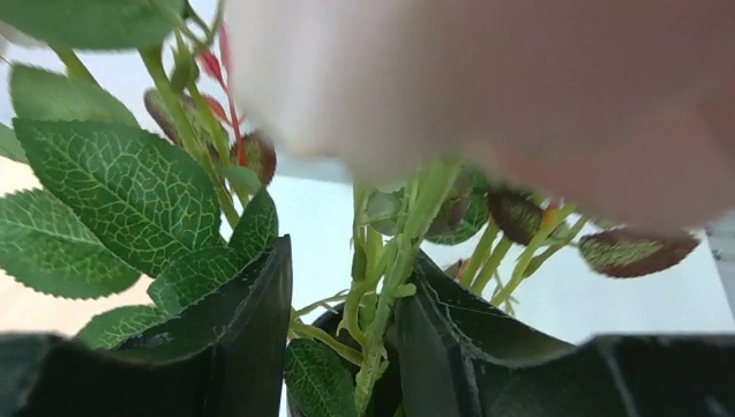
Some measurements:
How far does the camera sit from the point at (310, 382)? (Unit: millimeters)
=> ~158 millimeters
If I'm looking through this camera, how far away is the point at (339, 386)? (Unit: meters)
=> ~0.158 meters
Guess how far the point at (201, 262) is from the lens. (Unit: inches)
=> ~5.0 inches
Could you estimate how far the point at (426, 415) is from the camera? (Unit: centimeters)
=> ~8.6 centimeters
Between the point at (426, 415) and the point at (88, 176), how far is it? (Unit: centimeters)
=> ~9.5 centimeters
